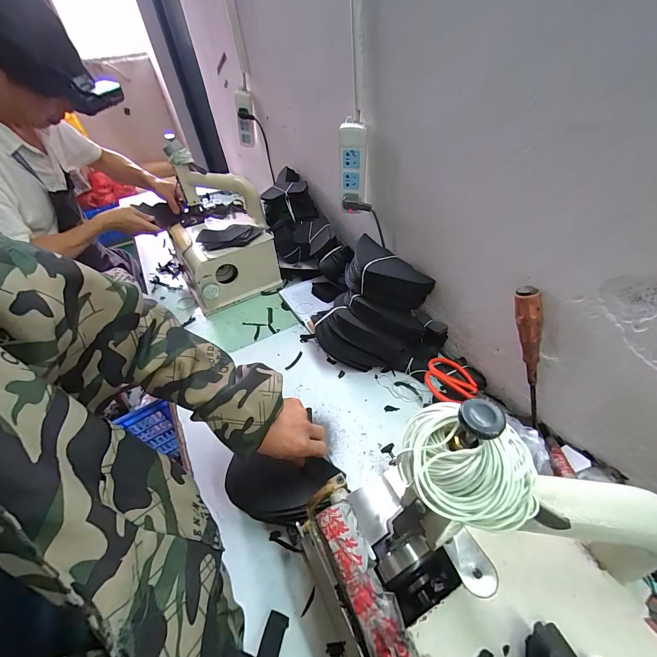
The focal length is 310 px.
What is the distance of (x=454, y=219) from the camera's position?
1.840 feet

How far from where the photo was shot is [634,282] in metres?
0.332

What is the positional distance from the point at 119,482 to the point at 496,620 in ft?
1.092

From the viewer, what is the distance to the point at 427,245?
61.7cm

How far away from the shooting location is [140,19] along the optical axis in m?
1.882

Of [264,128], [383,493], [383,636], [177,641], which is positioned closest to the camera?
[177,641]

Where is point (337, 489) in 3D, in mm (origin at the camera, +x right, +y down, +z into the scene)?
(11, 191, 372)

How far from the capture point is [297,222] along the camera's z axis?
0.898m

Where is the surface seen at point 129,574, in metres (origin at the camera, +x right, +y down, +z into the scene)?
(-0.131, 0.162, 0.205)

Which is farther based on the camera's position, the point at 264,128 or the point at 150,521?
the point at 264,128

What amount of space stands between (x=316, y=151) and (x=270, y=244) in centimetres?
34.7

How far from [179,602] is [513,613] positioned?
0.277m

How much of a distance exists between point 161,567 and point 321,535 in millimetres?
161

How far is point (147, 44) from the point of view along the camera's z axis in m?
2.021

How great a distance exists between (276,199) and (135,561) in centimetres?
83.5

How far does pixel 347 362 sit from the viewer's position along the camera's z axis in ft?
2.123

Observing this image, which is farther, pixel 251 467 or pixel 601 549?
pixel 251 467

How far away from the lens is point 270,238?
2.680 ft

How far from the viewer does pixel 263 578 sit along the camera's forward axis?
41.4 cm

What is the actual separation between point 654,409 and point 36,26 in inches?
42.89

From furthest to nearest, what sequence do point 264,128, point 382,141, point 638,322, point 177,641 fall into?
point 264,128, point 382,141, point 638,322, point 177,641

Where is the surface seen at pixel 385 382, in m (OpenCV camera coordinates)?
(0.115, 0.110, 0.631)

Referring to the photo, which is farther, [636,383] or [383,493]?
[383,493]
